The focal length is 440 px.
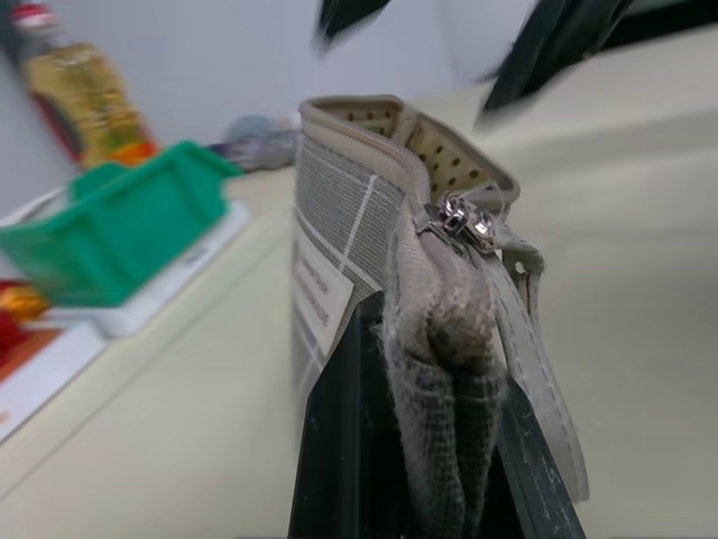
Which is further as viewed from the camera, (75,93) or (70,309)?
(75,93)

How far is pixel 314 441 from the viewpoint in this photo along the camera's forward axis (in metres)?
0.06

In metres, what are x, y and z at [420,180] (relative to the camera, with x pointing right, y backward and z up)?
(0.014, -0.100, 0.021)

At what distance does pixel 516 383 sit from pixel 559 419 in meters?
0.02

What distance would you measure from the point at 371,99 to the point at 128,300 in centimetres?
25.2

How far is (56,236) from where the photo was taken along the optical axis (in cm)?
29.0

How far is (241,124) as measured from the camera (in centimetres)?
64.9

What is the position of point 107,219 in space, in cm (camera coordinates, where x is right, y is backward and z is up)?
(-17.7, -31.2, 3.7)

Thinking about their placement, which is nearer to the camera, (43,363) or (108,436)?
(108,436)

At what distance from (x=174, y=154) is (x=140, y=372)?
17.9 centimetres

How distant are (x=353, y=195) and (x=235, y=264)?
27.0cm

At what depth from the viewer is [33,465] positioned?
24.1cm

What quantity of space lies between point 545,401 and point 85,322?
336mm

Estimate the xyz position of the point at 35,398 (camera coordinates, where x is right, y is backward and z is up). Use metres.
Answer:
(-0.210, -0.287, -0.082)

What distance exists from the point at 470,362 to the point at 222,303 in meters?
0.29

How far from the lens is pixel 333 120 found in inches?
5.43

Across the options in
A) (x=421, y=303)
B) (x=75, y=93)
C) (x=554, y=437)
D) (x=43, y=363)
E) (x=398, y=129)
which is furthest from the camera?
(x=75, y=93)

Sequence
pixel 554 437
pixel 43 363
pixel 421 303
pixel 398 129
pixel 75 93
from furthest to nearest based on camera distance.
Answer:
pixel 75 93
pixel 43 363
pixel 398 129
pixel 554 437
pixel 421 303

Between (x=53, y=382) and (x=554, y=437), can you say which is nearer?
(x=554, y=437)

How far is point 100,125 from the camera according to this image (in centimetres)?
52.1

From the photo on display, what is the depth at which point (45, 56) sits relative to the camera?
1.614ft

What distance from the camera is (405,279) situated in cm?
6.7

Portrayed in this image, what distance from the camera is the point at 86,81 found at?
1.665ft
